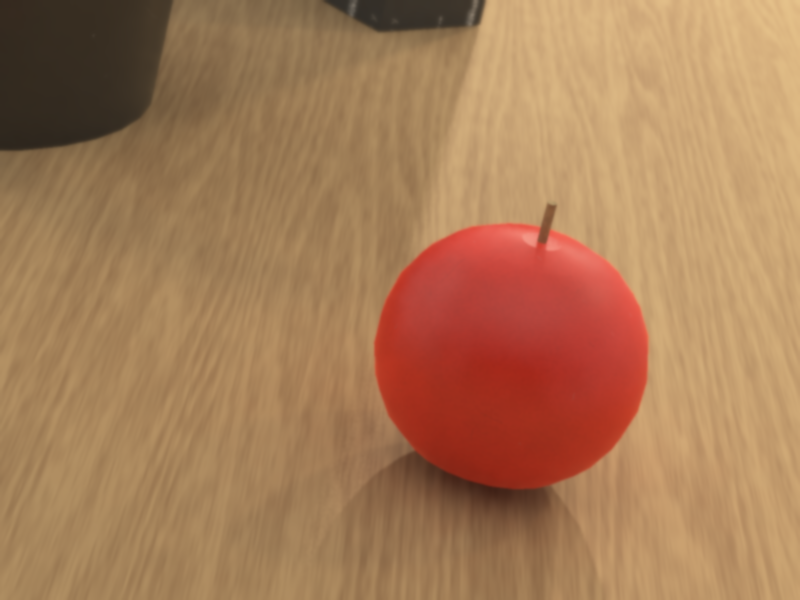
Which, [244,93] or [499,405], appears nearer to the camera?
[499,405]

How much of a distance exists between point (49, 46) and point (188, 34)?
5.82 inches

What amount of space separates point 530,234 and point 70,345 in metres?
0.122

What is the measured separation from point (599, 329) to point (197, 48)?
1.028ft

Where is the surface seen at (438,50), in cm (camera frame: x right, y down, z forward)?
(1.5, -9.6, 84.2)

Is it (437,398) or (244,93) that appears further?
(244,93)

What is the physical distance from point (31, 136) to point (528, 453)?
0.735 feet

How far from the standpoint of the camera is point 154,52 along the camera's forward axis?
0.700 m

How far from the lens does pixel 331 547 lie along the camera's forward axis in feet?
1.626

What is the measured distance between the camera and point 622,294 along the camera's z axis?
521 mm

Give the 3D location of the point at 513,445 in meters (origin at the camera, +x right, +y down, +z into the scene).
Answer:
(0.026, 0.034, 0.509)

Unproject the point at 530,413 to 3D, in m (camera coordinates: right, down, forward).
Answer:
(0.030, 0.026, 0.504)

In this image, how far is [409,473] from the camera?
0.535 metres

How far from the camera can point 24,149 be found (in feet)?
2.176

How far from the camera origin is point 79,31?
0.655 metres

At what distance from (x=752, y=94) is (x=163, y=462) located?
0.434m

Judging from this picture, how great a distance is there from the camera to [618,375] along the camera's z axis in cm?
51.2

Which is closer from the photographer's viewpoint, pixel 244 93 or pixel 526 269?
pixel 526 269

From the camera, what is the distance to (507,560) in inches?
19.98

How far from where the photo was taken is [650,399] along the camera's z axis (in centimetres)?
60.3

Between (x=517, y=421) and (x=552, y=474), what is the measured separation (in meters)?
0.022
